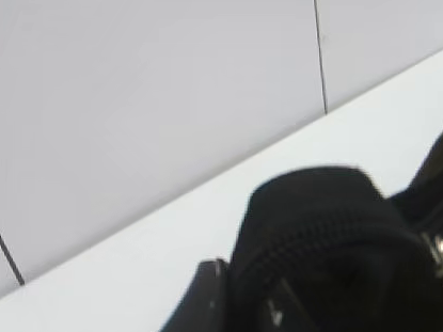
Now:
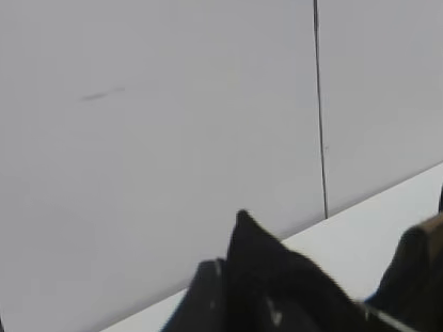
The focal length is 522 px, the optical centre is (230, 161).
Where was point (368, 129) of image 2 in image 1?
[368, 15]
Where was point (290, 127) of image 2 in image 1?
[285, 16]
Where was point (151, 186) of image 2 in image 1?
[140, 87]
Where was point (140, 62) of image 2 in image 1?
out of view
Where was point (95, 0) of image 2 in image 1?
out of view
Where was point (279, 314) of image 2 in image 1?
on the gripper
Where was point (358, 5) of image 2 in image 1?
out of view
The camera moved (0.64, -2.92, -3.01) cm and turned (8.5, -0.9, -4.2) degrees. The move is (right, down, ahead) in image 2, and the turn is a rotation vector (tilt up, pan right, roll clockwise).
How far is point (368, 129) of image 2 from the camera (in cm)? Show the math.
Match in image 1: (368, 15)
Lens distortion: small
Corrected for the turn = (368, 15) rotated by (-8.5, 0.9, 4.2) degrees = (380, 106)
Shift in y = 106 - 129 = -23 px
Pixels from centre = 106 - 161 = -55 px
Depth = (focal length × move down - pixels from centre × move ahead) / shift = (522 × (-2.92) - (-55) × (-3.01)) / (-23) = (-1524.24 - 165.55) / (-23) = -1689.79 / (-23) = 73.5 cm
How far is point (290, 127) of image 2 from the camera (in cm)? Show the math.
Match in image 1: (285, 16)
Lens distortion: small
Corrected for the turn = (285, 16) rotated by (-8.5, 0.9, 4.2) degrees = (299, 101)
Shift in y = 101 - 127 = -26 px
Pixels from centre = 101 - 161 = -60 px
Depth = (focal length × move down - pixels from centre × move ahead) / shift = (522 × (-2.92) - (-60) × (-3.01)) / (-26) = (-1524.24 - 180.6) / (-26) = -1704.84 / (-26) = 65.6 cm
